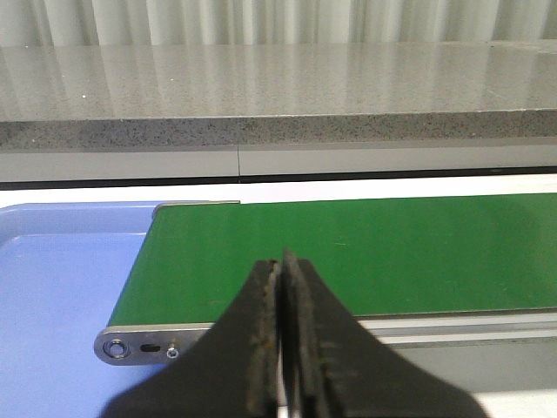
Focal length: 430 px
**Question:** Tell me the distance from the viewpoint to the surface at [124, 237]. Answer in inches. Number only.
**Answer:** 18.2

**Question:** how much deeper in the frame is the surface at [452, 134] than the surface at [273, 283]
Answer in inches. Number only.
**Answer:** 18.4

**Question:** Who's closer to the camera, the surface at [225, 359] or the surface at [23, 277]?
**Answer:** surface at [225, 359]

